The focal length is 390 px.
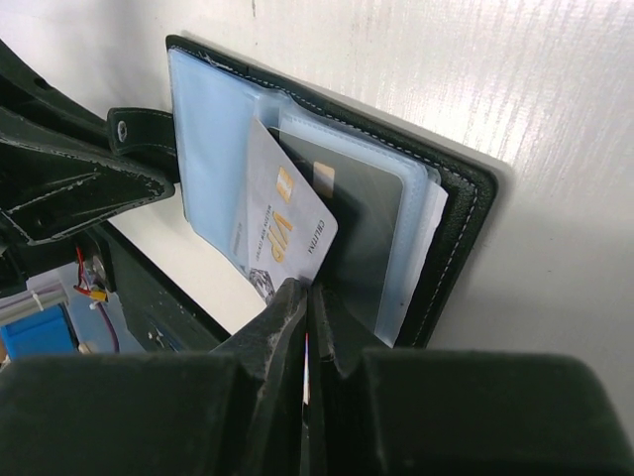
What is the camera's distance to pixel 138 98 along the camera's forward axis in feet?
0.760

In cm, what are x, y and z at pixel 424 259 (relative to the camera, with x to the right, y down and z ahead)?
(3.3, 0.7, 11.5)

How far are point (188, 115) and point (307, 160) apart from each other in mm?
75

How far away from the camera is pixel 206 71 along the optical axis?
15.4 cm

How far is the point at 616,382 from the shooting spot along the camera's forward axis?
96mm

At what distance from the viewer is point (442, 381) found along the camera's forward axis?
3.2 cm

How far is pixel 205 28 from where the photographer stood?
16.3cm

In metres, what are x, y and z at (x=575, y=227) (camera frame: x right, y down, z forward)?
(0.062, -0.002, 0.091)

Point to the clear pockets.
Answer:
(367, 228)

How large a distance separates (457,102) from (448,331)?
0.237 feet

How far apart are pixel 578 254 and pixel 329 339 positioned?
0.063m

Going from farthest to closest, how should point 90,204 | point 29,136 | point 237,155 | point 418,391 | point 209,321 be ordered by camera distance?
point 209,321 → point 90,204 → point 29,136 → point 237,155 → point 418,391

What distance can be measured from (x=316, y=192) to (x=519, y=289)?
69 mm

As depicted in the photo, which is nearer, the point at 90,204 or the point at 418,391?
the point at 418,391

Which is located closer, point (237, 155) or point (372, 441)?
point (372, 441)

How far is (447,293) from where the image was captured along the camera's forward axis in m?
0.118

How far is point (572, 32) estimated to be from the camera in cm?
7.9

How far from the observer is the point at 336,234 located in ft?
0.440

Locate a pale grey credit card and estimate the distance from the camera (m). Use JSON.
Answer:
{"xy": [282, 223], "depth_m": 0.146}
